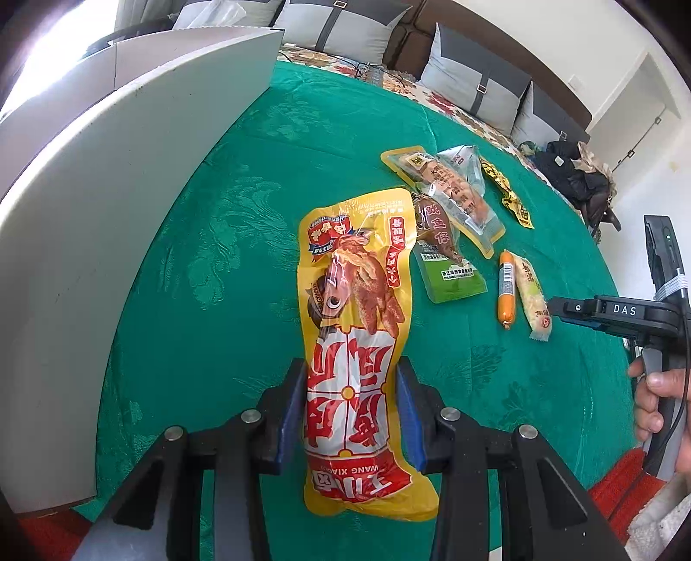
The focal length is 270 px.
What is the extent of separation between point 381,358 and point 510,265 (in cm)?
20.3

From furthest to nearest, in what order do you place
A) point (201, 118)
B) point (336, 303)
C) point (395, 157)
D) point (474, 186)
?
point (474, 186)
point (395, 157)
point (201, 118)
point (336, 303)

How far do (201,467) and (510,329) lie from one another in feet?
0.794

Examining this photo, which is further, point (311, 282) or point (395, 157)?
point (395, 157)

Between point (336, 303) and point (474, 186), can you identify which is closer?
point (336, 303)

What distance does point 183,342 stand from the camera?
12.0 centimetres

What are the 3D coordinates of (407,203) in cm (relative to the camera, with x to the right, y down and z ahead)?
(2.6, -4.1, 11.1)

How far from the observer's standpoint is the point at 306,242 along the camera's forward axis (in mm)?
117

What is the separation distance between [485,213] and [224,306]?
0.881 feet

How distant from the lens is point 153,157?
10.4 centimetres

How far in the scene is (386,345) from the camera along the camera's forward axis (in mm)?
102

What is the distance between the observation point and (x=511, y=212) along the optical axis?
33.0 centimetres

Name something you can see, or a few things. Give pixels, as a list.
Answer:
- white box (108, 216)

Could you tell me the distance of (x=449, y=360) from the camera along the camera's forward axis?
0.169 metres

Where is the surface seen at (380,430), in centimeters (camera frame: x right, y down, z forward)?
(1.2, 5.3, 9.5)

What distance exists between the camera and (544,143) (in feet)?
3.233

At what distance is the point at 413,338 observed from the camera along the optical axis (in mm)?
168

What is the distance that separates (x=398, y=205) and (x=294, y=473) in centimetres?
13.7
